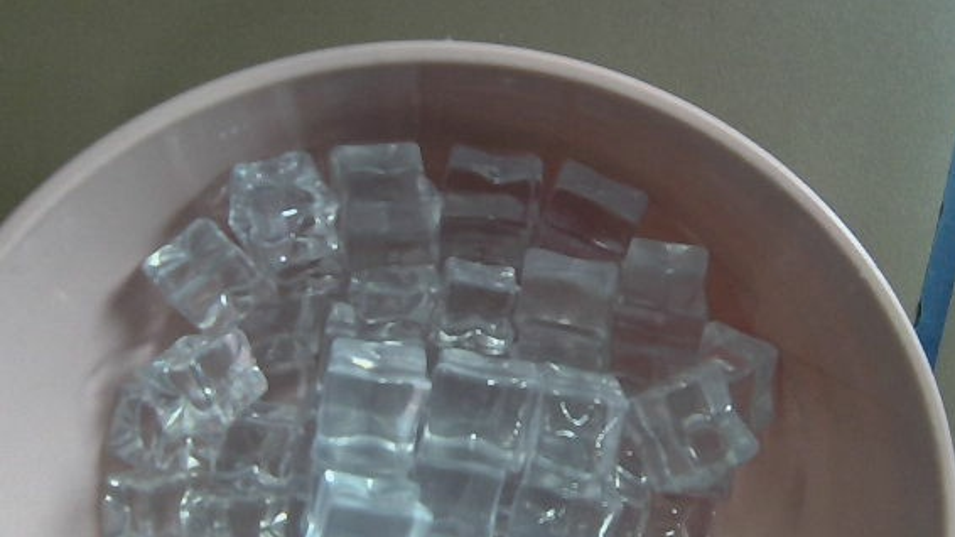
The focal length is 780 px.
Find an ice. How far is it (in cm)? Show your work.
Pixel: (199, 269)
Edges: (172, 240), (243, 317)
Size in the image = √((243 − 172)² + (317 − 240)²) = 105 px
Physical size ≈ 2.3 cm
Distance from the camera = focal length × physical size ÷ size in the image = 780 × 2.3 ÷ 105 = 17.1 cm
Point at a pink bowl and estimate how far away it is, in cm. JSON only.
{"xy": [846, 509], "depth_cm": 18.1}
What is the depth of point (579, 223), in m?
0.189
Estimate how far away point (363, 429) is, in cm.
18.0
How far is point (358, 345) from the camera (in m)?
0.182
